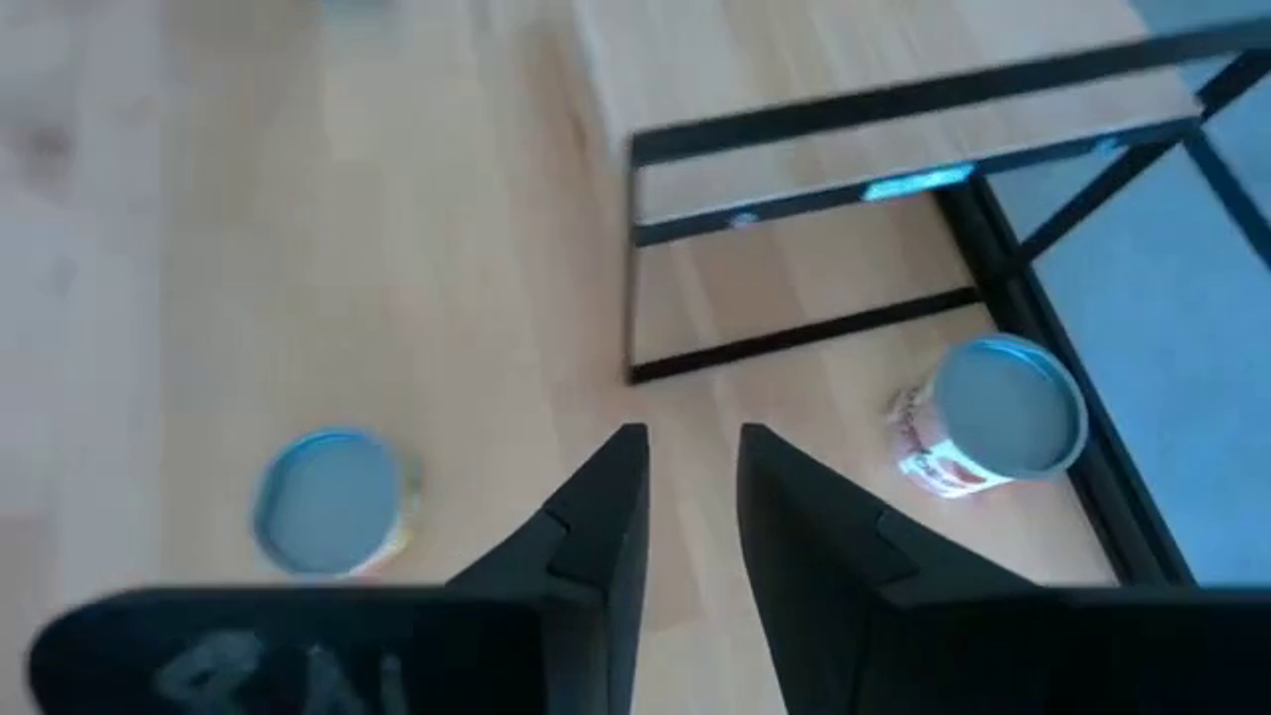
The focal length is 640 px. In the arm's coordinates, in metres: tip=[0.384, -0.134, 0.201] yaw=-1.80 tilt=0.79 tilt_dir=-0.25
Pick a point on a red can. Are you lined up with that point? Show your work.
Red can: at (1003, 416)
Going straight down, the gripper lands at: (646, 574)
Error right in the image ≈ 0.152 m
Error up in the image ≈ 0.059 m
Image right, in the arm's axes = (cos(yaw), sin(yaw)) = (cos(-1.80), sin(-1.80)) = (-0.227, -0.974)
Image up, in the arm's axes = (-sin(yaw), cos(yaw)) = (0.974, -0.227)
Move = error right × image right + error up × image up = 0.152 × (-0.227, -0.974) + 0.059 × (0.974, -0.227) = (0.023, -0.161) m
Goal = tip + move = (0.384, -0.134) + (0.023, -0.161) = (0.407, -0.295) m
Distance to move = √(0.023² + (-0.161)²) = 0.163 m
Lined up (within 0.02 m)? 0.163 ≥ 0.02, so no
